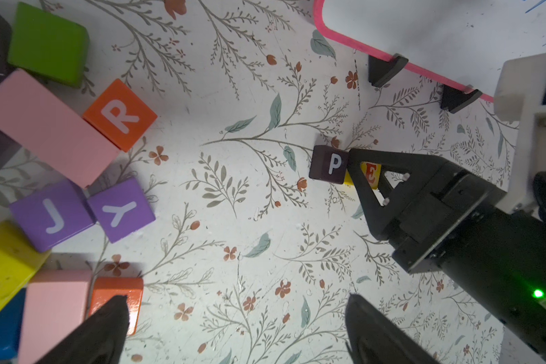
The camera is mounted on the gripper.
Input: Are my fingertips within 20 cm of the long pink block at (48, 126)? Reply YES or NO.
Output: YES
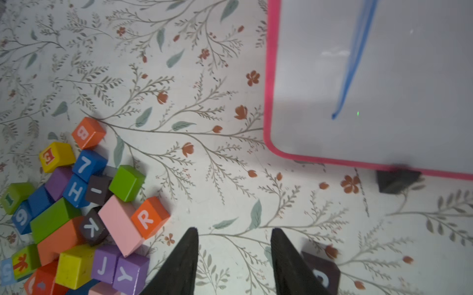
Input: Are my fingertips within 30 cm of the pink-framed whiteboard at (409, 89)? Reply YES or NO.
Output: YES
